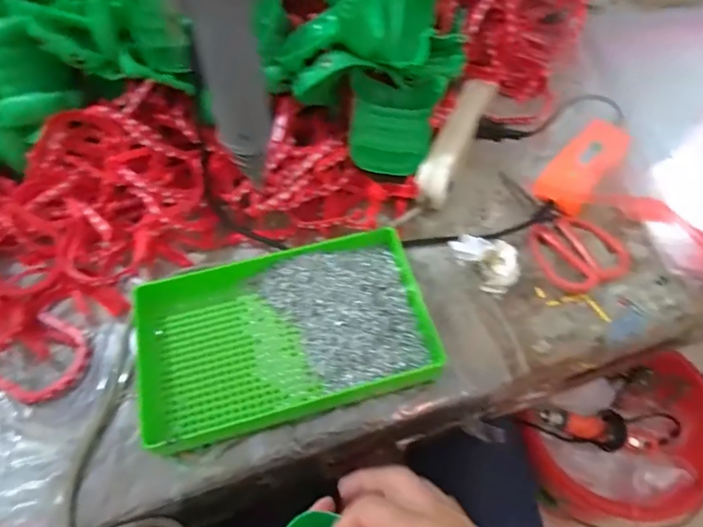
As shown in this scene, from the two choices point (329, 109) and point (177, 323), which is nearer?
point (177, 323)

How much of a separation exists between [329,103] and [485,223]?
214 mm

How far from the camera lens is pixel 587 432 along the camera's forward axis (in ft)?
2.769

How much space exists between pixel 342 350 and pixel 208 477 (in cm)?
14.8

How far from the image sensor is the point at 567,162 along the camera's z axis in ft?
1.806

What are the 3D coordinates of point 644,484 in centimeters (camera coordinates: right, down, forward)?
(45.8, 34.5, 83.1)

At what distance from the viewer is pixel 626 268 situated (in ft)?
1.700

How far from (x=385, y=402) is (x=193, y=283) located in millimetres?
208

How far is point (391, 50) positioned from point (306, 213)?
0.591ft

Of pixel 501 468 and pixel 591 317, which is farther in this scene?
pixel 501 468

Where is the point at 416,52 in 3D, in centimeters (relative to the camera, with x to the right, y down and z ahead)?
(6.5, -20.8, 52.5)

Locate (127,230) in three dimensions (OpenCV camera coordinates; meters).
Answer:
(-0.217, -0.032, 0.515)

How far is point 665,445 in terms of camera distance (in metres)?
0.906

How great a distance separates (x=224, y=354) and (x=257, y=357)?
0.097 ft

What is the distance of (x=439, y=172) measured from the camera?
53.2cm

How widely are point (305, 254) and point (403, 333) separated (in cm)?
11.8

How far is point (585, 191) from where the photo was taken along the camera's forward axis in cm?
55.1

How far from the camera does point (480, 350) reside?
0.480m

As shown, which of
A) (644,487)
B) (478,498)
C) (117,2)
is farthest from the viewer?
(644,487)

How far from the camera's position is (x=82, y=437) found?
443mm

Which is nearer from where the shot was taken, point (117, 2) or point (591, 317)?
point (117, 2)

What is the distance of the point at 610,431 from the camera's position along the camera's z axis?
33.57 inches

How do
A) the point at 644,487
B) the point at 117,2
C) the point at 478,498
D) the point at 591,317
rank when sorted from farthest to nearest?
the point at 644,487 → the point at 478,498 → the point at 591,317 → the point at 117,2
